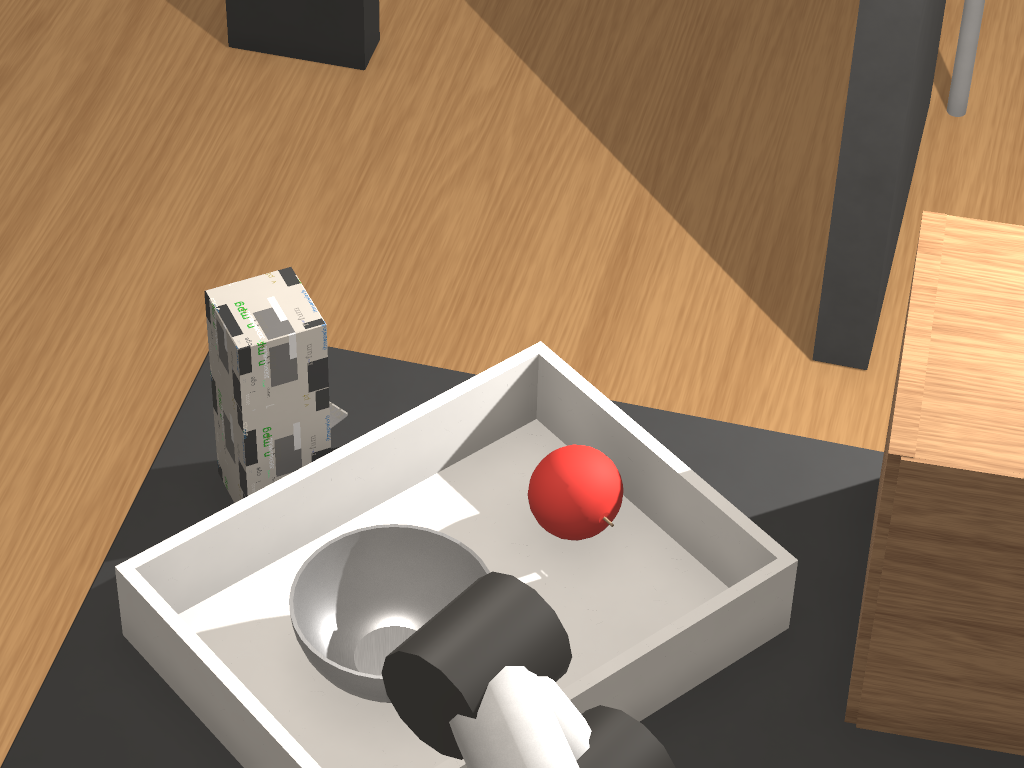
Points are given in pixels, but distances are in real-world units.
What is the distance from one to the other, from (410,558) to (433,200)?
1.75 metres

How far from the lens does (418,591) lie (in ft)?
6.66

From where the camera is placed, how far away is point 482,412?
213.9 centimetres

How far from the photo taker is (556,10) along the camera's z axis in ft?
13.32

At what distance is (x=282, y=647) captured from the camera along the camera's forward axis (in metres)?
2.01

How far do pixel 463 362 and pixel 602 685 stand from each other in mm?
1611

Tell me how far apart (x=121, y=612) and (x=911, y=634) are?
1.900 ft

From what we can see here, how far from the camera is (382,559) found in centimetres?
202.5

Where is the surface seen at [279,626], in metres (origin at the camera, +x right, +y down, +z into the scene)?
(-0.174, 0.182, 2.026)

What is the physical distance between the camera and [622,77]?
3942mm

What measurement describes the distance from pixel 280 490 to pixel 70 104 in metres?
1.96

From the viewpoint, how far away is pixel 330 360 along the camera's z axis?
2243 millimetres

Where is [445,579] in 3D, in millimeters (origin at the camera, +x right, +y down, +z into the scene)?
(-50, 146, 2020)

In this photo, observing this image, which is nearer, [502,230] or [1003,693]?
[1003,693]

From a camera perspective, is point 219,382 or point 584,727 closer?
point 584,727

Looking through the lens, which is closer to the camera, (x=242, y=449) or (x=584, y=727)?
(x=584, y=727)

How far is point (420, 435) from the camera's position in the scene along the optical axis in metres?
2.10
